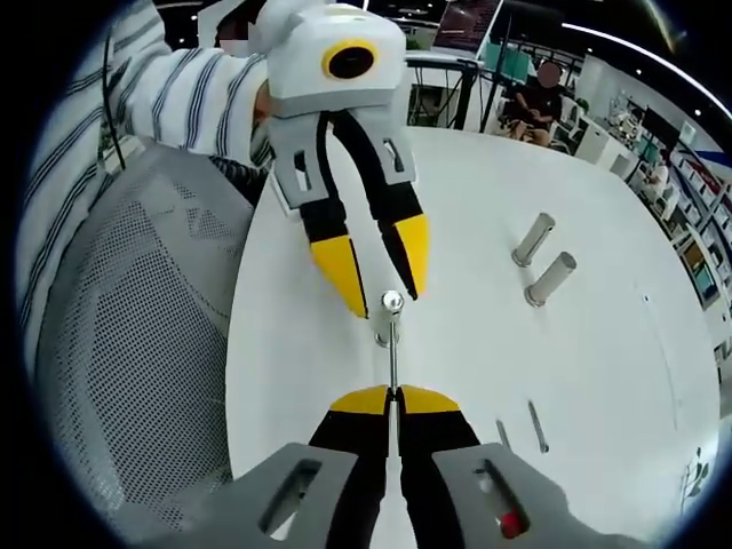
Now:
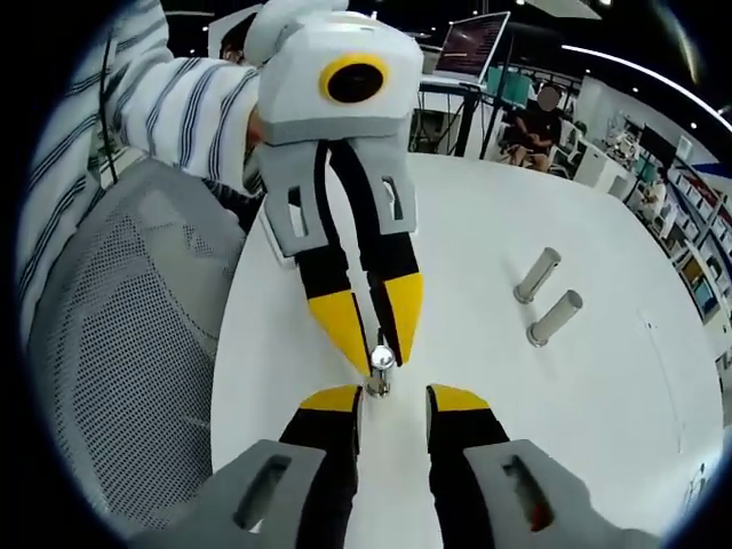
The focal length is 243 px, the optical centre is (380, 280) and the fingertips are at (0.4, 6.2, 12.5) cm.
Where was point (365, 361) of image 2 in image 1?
[361, 302]
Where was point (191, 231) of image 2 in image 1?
[194, 215]
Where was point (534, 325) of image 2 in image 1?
[531, 286]
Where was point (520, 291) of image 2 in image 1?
[518, 254]
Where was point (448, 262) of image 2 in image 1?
[449, 227]
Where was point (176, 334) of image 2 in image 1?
[188, 309]
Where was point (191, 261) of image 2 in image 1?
[198, 243]
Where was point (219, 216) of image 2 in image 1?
[226, 194]
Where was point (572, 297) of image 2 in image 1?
[565, 259]
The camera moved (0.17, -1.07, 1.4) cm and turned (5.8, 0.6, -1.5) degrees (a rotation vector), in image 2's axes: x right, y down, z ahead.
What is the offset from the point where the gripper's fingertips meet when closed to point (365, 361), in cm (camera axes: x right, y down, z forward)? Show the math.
Match in image 1: (361, 302)
Lens distortion: too large to triangulate
Depth ≈ 11.2 cm
Right of the camera ≈ -0.7 cm
Down from the camera ≈ 3.9 cm
Offset = (right, down, depth) - fingertips = (-0.7, 3.9, 11.2) - (0.4, 6.2, 12.5) = (-1.1, -2.3, -1.3) cm
Between the fingers? no
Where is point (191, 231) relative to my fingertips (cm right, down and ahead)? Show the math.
Match in image 1: (194, 215)
Lens distortion: too large to triangulate
Depth ≈ 19.9 cm
Right of the camera ≈ -20.4 cm
Down from the camera ≈ -5.3 cm
Offset = (right, down, depth) - fingertips = (-20.4, -5.3, 19.9) - (0.4, 6.2, 12.5) = (-20.8, -11.5, 7.4) cm
Between the fingers? no
